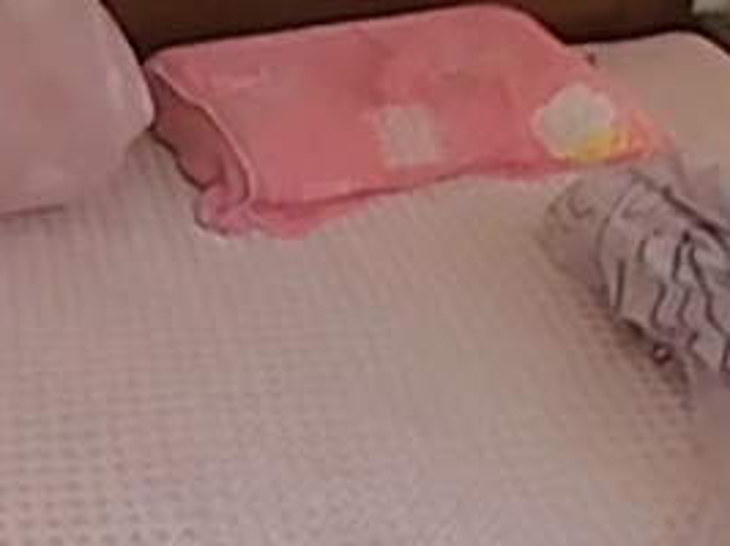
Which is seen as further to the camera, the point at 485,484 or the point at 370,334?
the point at 370,334

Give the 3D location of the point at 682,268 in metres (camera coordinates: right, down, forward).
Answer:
(0.334, -0.004, 1.712)

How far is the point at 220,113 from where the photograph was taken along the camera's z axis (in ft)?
6.644

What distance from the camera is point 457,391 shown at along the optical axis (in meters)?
1.666

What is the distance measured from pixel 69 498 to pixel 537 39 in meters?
1.108

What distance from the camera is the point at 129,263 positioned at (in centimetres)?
186.4

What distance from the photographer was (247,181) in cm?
196.0

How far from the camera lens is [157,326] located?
1.741m

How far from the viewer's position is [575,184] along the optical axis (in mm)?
1922

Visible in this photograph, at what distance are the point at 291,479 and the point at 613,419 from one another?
335 mm

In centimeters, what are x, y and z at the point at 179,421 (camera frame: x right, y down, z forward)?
(-18.9, 15.2, 157.9)

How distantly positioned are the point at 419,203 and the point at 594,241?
239 mm

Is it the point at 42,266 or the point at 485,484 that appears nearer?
the point at 485,484

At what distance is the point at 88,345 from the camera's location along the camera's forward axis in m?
1.710

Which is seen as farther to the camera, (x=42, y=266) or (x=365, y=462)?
(x=42, y=266)

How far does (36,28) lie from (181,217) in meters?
0.296

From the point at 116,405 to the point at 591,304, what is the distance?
0.556 m

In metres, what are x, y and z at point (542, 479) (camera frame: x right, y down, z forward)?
(0.170, 0.200, 1.538)

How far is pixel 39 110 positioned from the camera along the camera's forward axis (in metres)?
1.836

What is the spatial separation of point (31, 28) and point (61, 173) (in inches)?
7.26

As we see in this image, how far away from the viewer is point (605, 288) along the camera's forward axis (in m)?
1.793
